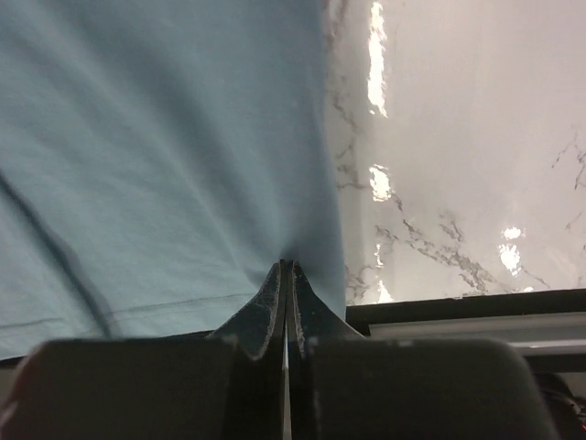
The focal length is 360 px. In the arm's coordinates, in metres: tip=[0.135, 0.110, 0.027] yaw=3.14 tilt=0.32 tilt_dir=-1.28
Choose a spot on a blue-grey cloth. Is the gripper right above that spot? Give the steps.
Blue-grey cloth: pixel (163, 148)
Going straight down, the gripper lands at: (290, 247)
Gap right in the image ≈ -0.051 m
Gap up in the image ≈ 0.046 m
Image right, in the arm's axes = (cos(yaw), sin(yaw)) = (cos(3.14), sin(3.14)) = (-1.000, 0.002)
Image up, in the arm's axes = (-sin(yaw), cos(yaw)) = (-0.002, -1.000)
Move = gap right * image right + gap up * image up = -0.051 * (-1.000, 0.002) + 0.046 * (-0.002, -1.000) = (0.051, -0.046) m
Goal = tip + move = (0.135, 0.110) + (0.051, -0.046) = (0.186, 0.064) m
Distance to move = sqrt(0.051^2 + (-0.046)^2) = 0.069 m
Lined up (within 0.02 m)? 0.069 >= 0.02, so no
